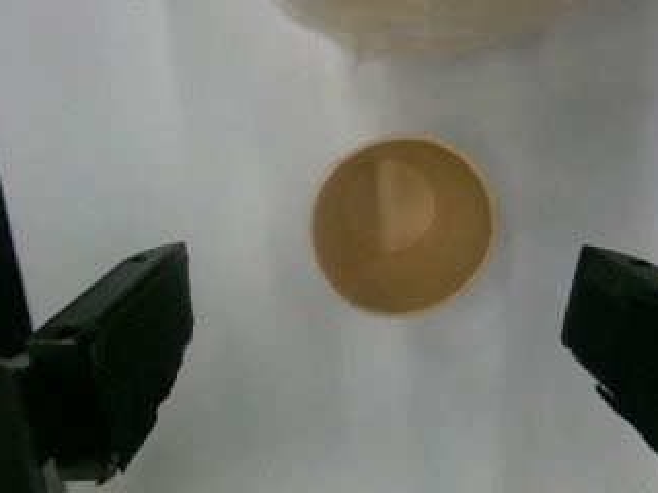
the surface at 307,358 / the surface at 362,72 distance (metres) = 0.171
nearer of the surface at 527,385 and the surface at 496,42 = surface at 496,42
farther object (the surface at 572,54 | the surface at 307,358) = surface at 307,358
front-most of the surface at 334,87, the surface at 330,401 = surface at 334,87
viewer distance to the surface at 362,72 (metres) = 0.240
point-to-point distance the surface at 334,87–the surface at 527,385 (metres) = 0.210
